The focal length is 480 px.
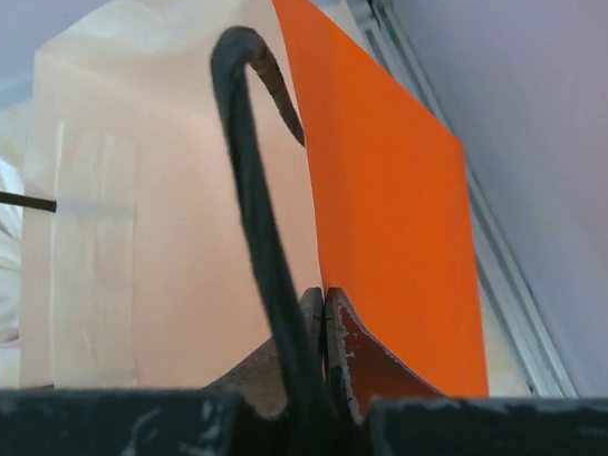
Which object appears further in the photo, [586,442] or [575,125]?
[575,125]

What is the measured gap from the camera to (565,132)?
0.36 metres

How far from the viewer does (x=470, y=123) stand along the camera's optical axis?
0.51 metres

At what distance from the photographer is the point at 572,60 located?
329 millimetres

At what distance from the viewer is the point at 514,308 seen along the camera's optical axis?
0.49 metres

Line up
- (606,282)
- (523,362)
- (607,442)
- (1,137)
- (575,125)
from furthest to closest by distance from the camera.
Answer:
(1,137)
(523,362)
(606,282)
(575,125)
(607,442)

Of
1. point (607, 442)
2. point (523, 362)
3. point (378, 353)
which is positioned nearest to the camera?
point (607, 442)

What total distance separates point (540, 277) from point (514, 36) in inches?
9.36

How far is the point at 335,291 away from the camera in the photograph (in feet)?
0.45

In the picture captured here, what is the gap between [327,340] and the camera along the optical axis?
101mm

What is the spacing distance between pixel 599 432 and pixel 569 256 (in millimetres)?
445

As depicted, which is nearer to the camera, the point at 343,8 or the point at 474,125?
the point at 474,125

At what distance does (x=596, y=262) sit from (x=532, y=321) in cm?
12.1

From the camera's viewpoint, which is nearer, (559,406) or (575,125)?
(559,406)

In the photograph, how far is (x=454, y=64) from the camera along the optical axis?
0.50 meters

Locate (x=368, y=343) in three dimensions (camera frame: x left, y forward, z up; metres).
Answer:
(-0.013, 0.097, -0.024)

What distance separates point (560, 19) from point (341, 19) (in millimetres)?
314

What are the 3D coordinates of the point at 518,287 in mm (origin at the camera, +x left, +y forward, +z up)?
(-227, 494, -63)

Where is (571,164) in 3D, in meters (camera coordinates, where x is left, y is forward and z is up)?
(-0.215, 0.370, 0.051)

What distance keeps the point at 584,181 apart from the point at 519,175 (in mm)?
89

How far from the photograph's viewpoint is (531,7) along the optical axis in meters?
0.35

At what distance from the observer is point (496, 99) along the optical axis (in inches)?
17.47

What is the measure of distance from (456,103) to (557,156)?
0.17 m
